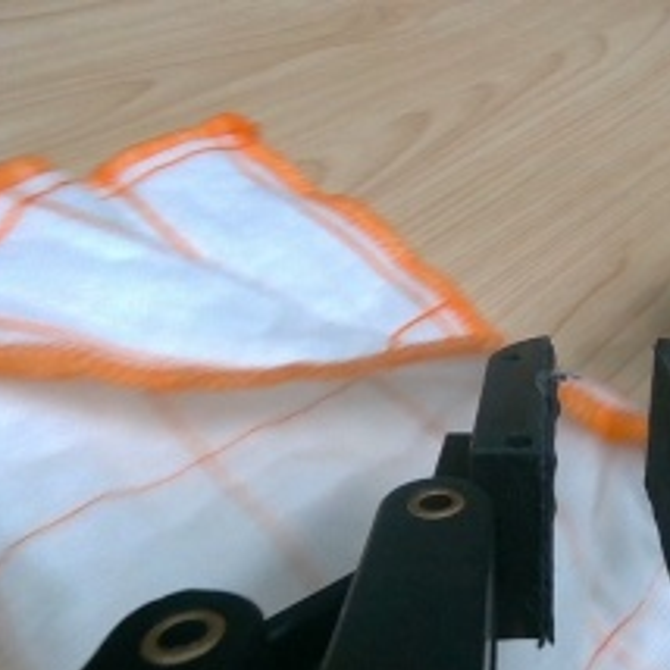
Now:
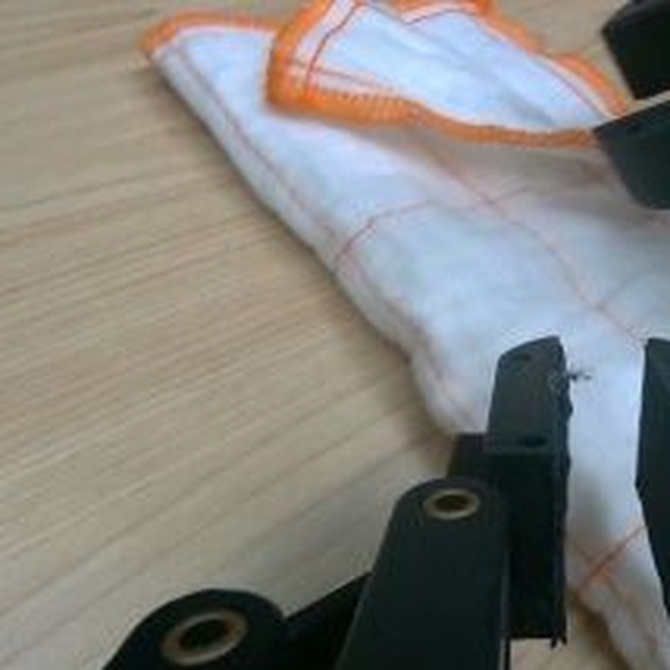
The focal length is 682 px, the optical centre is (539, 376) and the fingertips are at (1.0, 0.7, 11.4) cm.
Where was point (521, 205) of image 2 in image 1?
[252, 453]
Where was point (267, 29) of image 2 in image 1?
out of view
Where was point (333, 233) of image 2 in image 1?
out of view
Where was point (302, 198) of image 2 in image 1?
out of view
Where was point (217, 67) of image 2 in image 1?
out of view
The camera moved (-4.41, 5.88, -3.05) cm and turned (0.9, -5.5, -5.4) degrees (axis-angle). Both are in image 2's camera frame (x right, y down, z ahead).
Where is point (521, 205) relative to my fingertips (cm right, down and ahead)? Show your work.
In image 1: (252, 453)
Lens distortion: small
With the camera's turn undone = (252, 453) rotated by (-0.9, 5.5, 5.4) degrees = (320, 438)
Parallax in y = 438 - 205 = 233 px
Pixels from centre = 438 - 376 = 62 px
Depth = (focal length · move down - pixels from centre · move ahead) / parallax = (682 · 5.88 - 62 · (-3.05)) / 233 = (4010.16 - (-189.1)) / 233 = 4199.26 / 233 = 18.0 cm
Right of the camera = (x - centre x) · depth / focal length = (521 - 539) · 18.0 / 682 = -0.5 cm
Down from the camera = (y - centre y) · depth / focal length = (205 - 376) · 18.0 / 682 = -4.5 cm
From the fingertips = (right, down, depth) - fingertips = (-0.5, -4.5, 18.0) - (1.0, 0.7, 11.4) = (-1.5, -5.2, 6.6) cm
If I closed now, would that point be between the fingertips? no
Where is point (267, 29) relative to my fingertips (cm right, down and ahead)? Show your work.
In image 1: out of view, so can't triangulate
Depth by eye ≈ 20.0 cm
Right of the camera = (x - centre x) · depth / focal length = (267 - 539) · 20.0 / 682 = -8.0 cm
Down from the camera = (y - centre y) · depth / focal length = (29 - 376) · 20.0 / 682 = -10.2 cm
From the fingertips = (right, down, depth) - fingertips = (-8.0, -10.2, 20.0) - (1.0, 0.7, 11.4) = (-9.0, -10.9, 8.6) cm
If I closed now, would that point be between the fingertips? no
